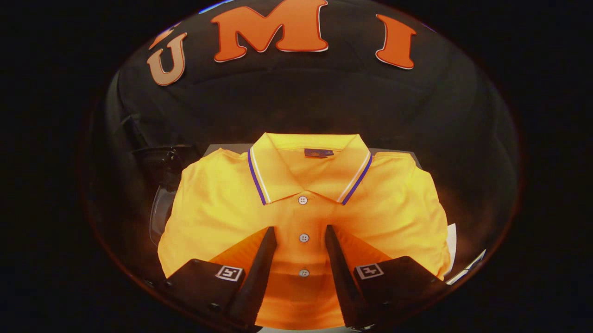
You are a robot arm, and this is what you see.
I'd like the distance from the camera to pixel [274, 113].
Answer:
21.8 inches
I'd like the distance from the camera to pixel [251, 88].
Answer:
17.6 inches
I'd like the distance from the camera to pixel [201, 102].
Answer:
18.6 inches
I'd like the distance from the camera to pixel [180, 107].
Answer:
18.4 inches
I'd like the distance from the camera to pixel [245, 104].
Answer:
20.0 inches
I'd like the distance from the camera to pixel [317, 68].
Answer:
15.2 inches
